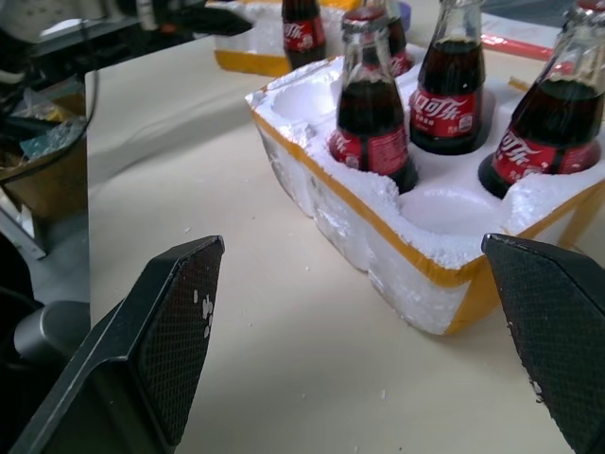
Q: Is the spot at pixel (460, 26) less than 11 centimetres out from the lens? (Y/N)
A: N
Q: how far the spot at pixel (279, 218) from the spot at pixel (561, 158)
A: 23.4 centimetres
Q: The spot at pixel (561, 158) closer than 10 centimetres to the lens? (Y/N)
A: N
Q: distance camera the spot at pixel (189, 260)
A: 7.5 centimetres
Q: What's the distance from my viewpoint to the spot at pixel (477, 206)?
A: 24.1 centimetres
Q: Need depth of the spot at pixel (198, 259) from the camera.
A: 8.0 centimetres
